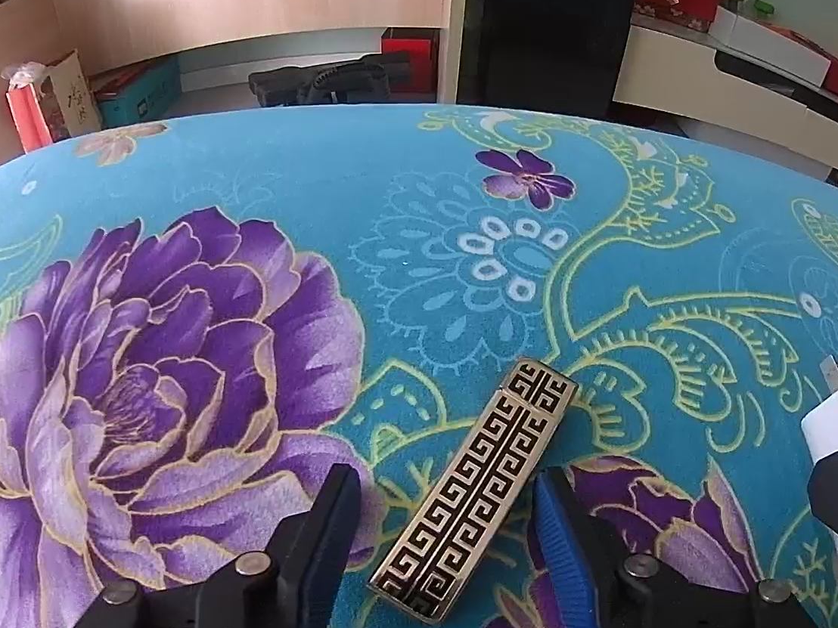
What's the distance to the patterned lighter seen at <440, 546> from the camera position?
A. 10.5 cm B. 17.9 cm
A
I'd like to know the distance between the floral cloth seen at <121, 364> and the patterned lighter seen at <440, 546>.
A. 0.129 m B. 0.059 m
A
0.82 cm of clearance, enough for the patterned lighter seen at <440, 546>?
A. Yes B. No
B
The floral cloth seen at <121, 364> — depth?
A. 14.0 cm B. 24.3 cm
A
